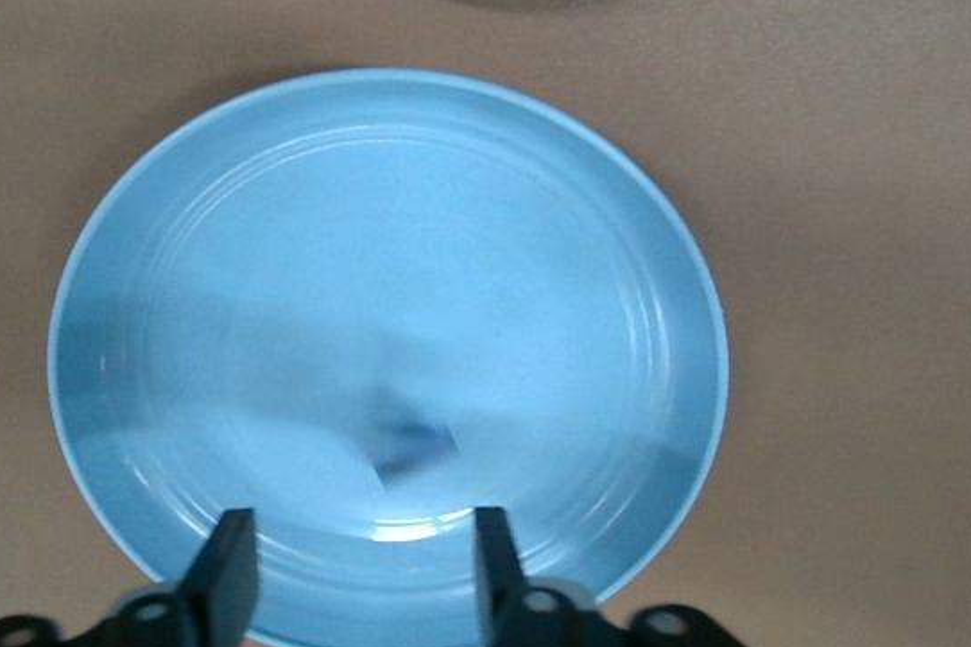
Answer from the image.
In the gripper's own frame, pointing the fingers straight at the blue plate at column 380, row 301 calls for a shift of 0.1 inches to the right and 1.9 inches up.
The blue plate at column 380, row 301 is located 2.9 inches from the end effector's fingertips.
